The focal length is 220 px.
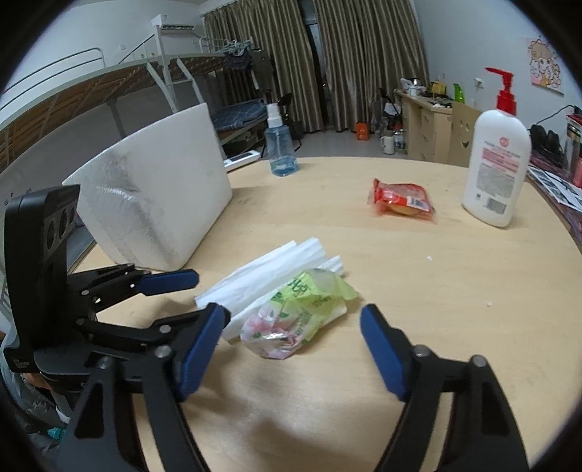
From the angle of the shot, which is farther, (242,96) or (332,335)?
(242,96)

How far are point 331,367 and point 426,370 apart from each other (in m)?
0.091

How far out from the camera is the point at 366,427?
100 mm

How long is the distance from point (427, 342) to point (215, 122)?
10.978 feet

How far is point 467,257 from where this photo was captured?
0.585ft

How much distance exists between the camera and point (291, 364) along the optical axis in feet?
0.472

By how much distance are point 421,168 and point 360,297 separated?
29.5 centimetres

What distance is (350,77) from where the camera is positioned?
7.865 feet

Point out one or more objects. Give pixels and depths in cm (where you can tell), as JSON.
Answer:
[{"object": "red snack packet", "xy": [400, 200], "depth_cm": 23.1}, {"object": "white pump bottle", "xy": [497, 163]}, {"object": "green flowered tissue packet", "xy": [298, 312], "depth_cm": 13.7}, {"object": "big white foam block", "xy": [156, 203], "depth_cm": 19.2}]

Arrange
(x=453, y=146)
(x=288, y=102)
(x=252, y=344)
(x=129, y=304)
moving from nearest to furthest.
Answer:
1. (x=252, y=344)
2. (x=129, y=304)
3. (x=453, y=146)
4. (x=288, y=102)

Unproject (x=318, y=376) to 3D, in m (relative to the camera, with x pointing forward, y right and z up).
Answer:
(0.134, 0.018, -0.089)

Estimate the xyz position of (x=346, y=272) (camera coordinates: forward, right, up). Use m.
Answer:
(0.199, 0.050, -0.023)

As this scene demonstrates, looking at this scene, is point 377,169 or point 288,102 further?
point 288,102

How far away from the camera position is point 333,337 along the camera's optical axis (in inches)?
6.09

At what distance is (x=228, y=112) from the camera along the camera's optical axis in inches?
110.39

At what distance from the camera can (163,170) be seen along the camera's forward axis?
0.636 feet

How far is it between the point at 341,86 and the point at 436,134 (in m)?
2.233

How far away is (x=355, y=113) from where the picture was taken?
108.79 inches
